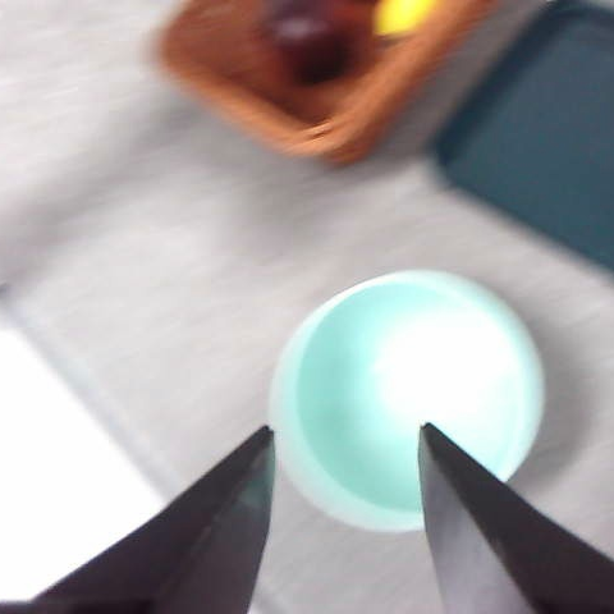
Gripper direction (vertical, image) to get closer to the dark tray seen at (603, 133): up.
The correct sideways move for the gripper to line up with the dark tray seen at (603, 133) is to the right.
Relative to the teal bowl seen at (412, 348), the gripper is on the left.
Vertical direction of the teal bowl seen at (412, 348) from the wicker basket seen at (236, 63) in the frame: down
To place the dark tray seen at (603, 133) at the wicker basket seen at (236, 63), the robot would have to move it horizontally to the left in the image.
